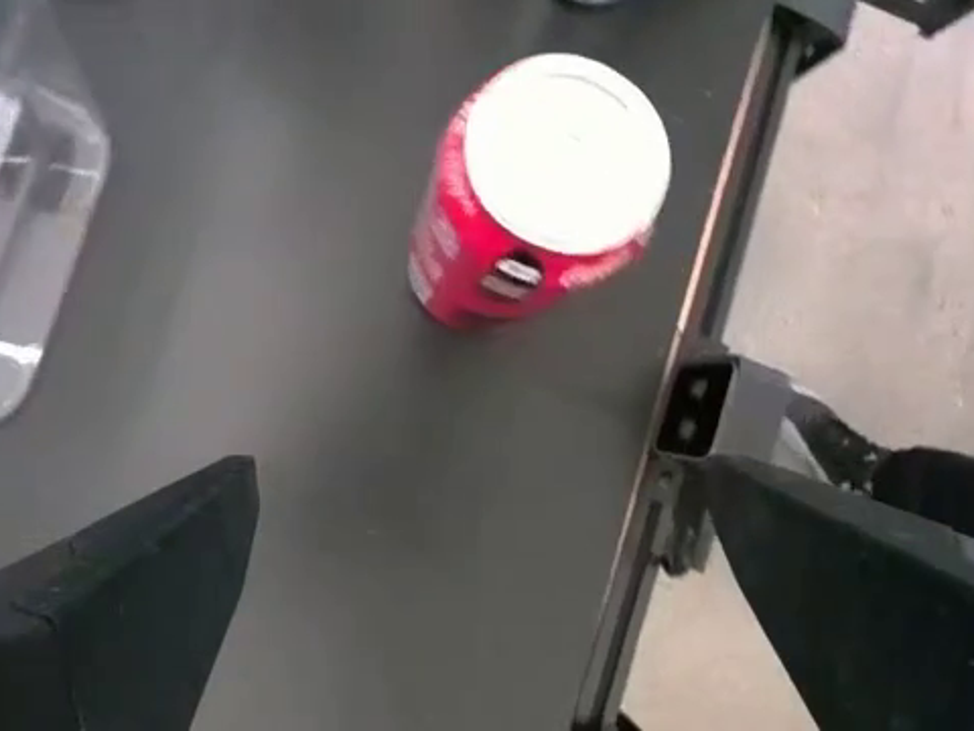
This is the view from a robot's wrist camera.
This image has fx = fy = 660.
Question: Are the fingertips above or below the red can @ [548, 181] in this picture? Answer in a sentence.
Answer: The fingertips appear below the red can @ [548, 181] in the picture.

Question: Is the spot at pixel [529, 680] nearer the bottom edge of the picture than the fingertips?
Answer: Yes.

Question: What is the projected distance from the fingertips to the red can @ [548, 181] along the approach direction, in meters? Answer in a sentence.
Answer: For the fingertips to be even with the red can @ [548, 181], the arm must advance 0.079 m.

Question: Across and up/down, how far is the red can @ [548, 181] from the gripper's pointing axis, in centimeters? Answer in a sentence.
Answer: Aligning the claw with the red can @ [548, 181] in the gripper's own frame takes 2.2 cm to the right and 4.4 cm up.

